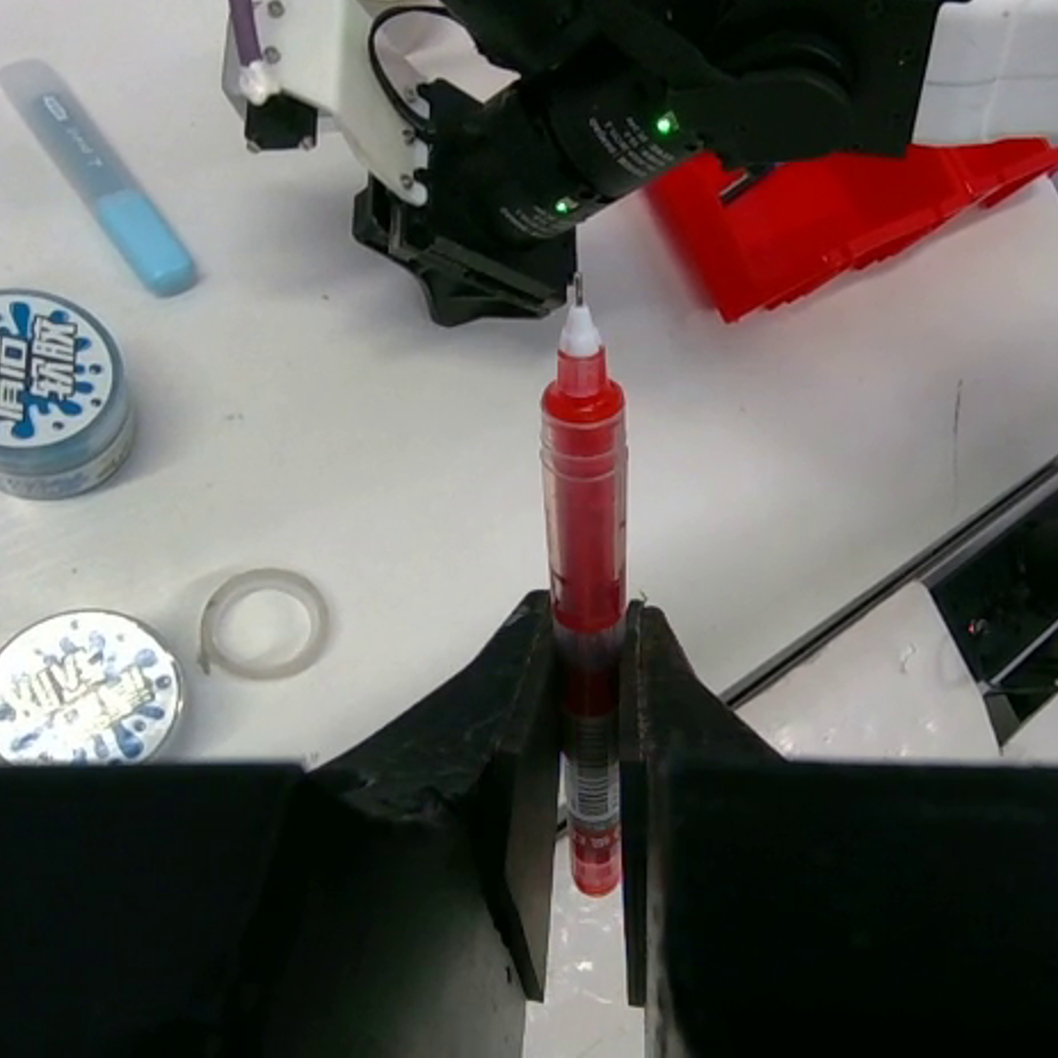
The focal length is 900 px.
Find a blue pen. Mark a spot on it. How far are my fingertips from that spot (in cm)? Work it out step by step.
Where the fingertips would meet: at (594, 618), depth ≈ 14.9 cm
Blue pen: at (49, 108), depth ≈ 39.7 cm
Ahead = object depth - fingertip depth = 39.7 - 14.9 = 24.8 cm
Right of the fingertips ≈ -25.4 cm
Down from the fingertips ≈ -20.0 cm
Straight-line distance = √(ahead² + right² + down²) = √(24.8² + (-25.4)² + (-20.0)²) = 40.7 cm
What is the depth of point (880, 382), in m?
0.60
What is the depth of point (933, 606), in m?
0.57
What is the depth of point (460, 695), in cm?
9.8
